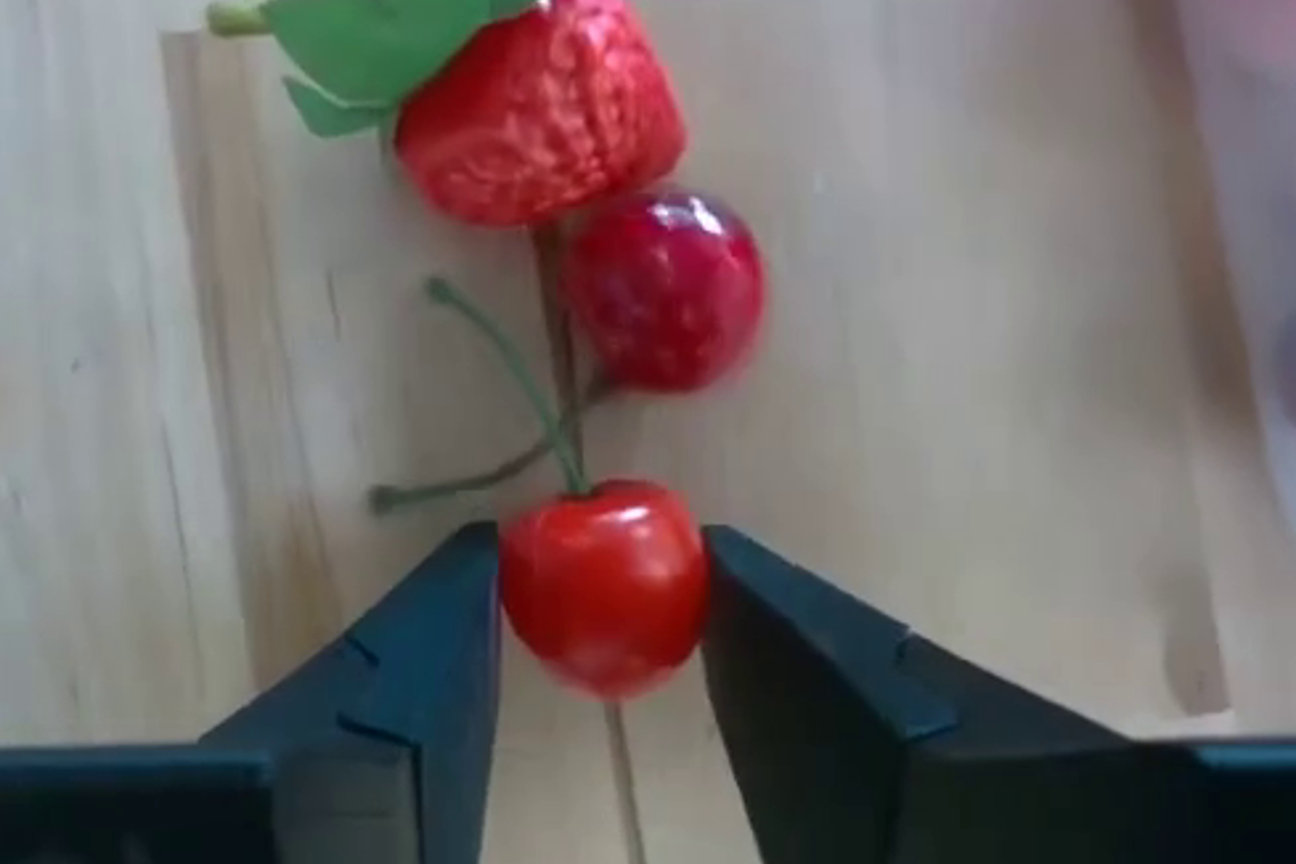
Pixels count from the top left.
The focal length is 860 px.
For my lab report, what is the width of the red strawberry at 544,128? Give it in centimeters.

2.0 centimeters

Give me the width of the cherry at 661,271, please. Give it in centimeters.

2.3 centimeters

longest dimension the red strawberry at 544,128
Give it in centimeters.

3.0 centimeters

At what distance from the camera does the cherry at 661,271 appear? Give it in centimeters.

9.9 centimeters

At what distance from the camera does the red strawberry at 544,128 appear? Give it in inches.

3.6 inches

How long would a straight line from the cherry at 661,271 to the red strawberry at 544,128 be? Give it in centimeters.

2.1 centimeters

